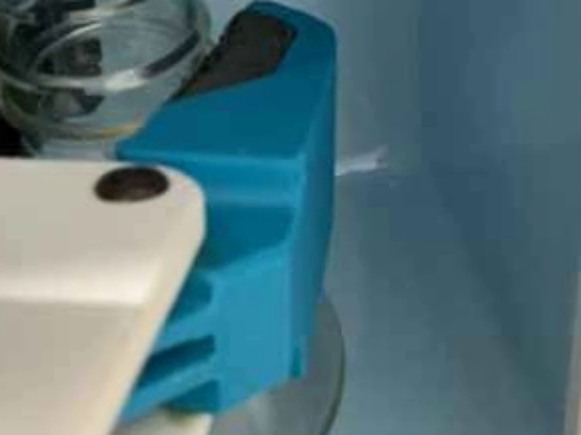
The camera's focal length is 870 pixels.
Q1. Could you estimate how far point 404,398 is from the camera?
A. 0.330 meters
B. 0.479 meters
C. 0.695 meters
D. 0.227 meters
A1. D.

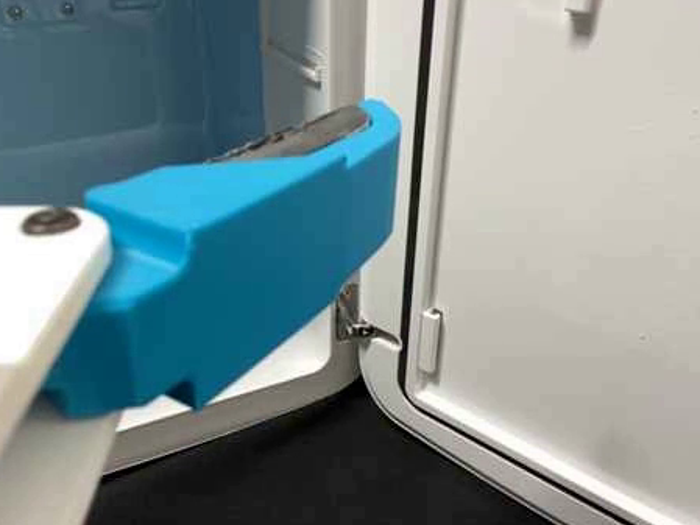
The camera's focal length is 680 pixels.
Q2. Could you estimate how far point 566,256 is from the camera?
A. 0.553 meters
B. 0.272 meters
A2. B.

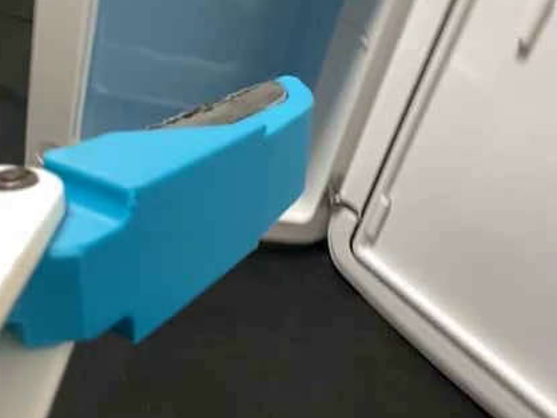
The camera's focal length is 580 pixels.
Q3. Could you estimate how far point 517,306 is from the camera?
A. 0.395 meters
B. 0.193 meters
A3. A.

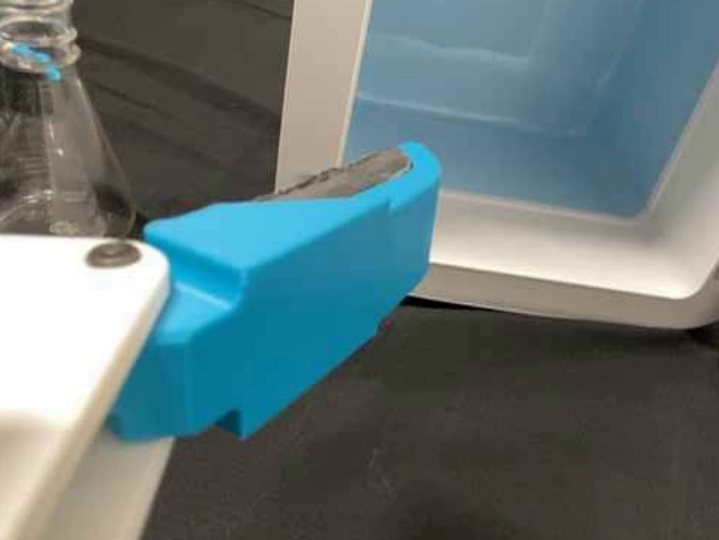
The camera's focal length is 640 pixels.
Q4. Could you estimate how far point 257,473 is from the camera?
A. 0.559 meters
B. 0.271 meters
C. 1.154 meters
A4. B.

